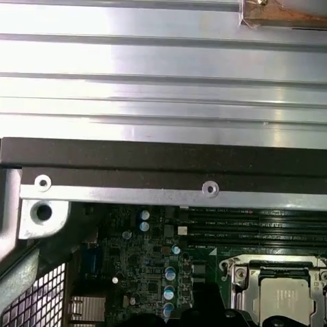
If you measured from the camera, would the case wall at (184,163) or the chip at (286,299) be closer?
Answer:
The case wall.
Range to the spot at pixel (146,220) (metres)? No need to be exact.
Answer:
~0.22 metres.
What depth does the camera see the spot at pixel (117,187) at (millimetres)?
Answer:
~80 millimetres.
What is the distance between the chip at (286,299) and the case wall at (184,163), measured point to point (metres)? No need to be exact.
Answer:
~0.19 metres.
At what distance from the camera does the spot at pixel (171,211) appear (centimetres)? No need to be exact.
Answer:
~22 centimetres.
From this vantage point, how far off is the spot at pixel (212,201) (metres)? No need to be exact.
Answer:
~0.08 metres.
